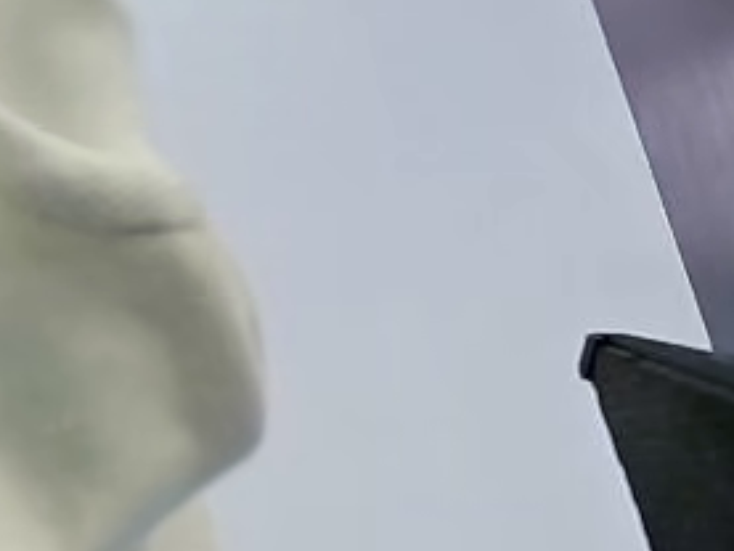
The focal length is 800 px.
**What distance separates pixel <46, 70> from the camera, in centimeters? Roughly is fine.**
I'd estimate 12 centimeters.

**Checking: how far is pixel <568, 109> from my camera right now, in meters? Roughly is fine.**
Roughly 0.33 meters from the viewpoint.

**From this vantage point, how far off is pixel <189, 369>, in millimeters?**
Close to 101 millimeters.

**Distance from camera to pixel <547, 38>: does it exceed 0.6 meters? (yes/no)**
No

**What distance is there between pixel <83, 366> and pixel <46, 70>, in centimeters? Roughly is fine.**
approx 5 centimeters

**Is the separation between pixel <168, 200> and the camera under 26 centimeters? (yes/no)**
Yes

